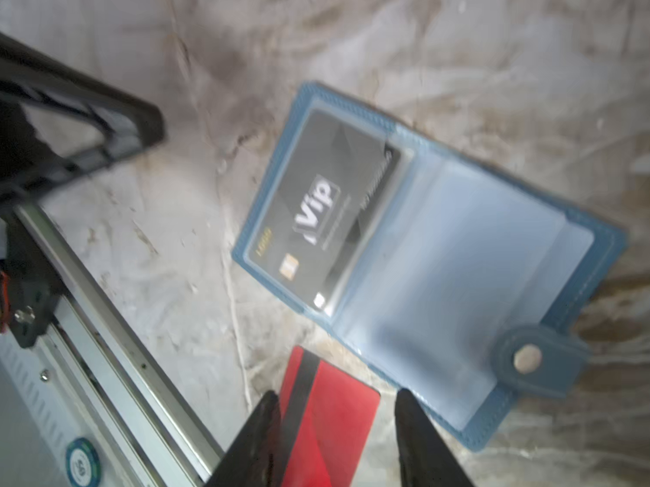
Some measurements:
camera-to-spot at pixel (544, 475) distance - 11.9 centimeters
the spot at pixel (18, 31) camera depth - 28.8 centimeters
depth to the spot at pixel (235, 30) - 18.3 centimeters
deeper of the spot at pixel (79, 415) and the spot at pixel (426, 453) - The spot at pixel (79, 415)
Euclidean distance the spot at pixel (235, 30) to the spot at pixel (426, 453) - 22.0 centimeters
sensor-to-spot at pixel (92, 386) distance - 24.3 centimeters
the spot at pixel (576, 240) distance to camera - 10.9 centimeters
